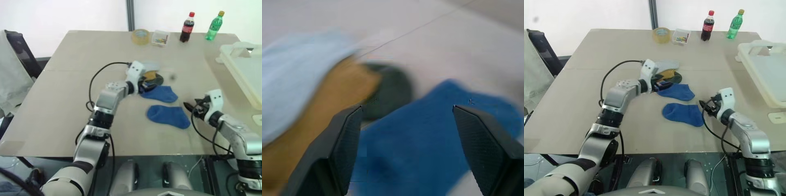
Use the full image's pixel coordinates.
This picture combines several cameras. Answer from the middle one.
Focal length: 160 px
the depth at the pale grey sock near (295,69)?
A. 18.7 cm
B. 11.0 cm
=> A
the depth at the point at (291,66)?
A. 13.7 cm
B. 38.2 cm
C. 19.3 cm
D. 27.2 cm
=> C
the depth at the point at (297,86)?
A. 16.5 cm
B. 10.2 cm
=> A
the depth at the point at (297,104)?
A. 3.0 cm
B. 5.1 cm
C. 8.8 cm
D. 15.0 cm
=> D
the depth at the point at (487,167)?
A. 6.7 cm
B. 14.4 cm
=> A
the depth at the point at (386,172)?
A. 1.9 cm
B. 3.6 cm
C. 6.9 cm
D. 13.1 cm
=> D
